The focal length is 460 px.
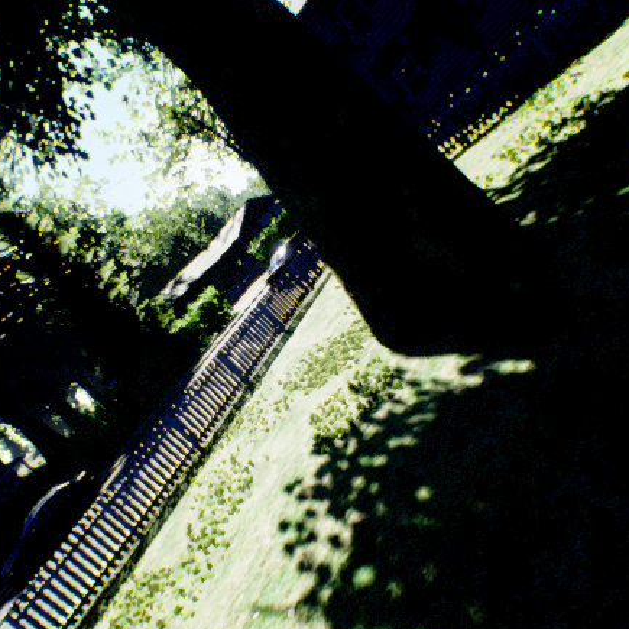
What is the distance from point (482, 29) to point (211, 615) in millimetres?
21314

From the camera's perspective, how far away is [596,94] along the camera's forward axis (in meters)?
9.59

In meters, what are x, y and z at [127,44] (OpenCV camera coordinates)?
(-7.04, -10.10, 16.74)

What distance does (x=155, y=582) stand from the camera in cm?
725

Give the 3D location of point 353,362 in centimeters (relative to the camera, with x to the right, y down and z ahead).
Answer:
(64, 86, 834)

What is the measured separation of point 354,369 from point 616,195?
166 inches

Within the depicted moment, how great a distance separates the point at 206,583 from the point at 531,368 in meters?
4.91

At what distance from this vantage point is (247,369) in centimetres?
1362

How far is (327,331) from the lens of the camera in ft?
36.8

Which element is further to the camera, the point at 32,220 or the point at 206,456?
the point at 32,220

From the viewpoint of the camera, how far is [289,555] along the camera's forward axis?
5.16 meters

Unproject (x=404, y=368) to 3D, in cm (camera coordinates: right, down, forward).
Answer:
(121, 76, 669)

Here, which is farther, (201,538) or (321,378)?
(321,378)

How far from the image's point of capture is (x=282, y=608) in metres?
4.56

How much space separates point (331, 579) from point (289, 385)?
5.92 meters

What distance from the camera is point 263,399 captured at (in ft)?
35.4

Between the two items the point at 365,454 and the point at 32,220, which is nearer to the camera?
the point at 365,454

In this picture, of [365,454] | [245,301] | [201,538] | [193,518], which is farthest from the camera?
[245,301]

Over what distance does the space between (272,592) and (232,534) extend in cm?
195

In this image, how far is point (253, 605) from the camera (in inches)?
194

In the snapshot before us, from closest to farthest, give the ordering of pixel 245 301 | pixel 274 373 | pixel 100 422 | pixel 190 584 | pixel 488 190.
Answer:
pixel 190 584, pixel 488 190, pixel 274 373, pixel 100 422, pixel 245 301

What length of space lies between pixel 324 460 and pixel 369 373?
5.24ft

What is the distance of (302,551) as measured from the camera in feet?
16.6
